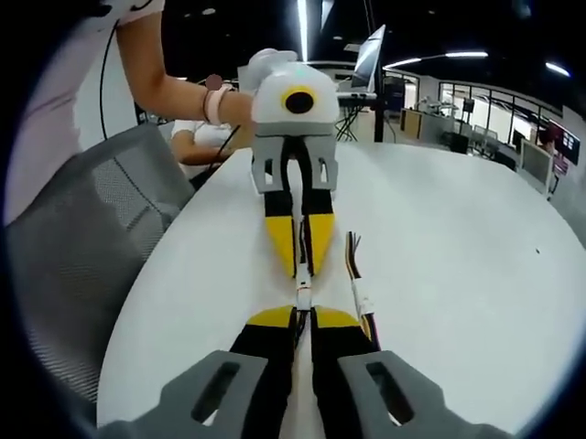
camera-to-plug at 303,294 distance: 13.5 centimetres.
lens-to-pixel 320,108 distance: 13.8 centimetres.
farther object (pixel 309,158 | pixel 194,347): Pixel 309,158.
